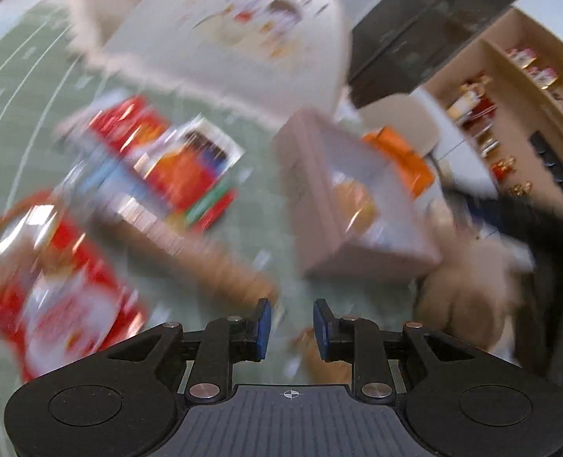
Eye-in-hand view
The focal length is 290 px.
What's the z-distance of point (52, 302) from the camera? Round it. around 13 centimetres
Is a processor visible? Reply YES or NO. NO
Point to the bench, then give the depth in cm. (266, 231), 29 centimetres
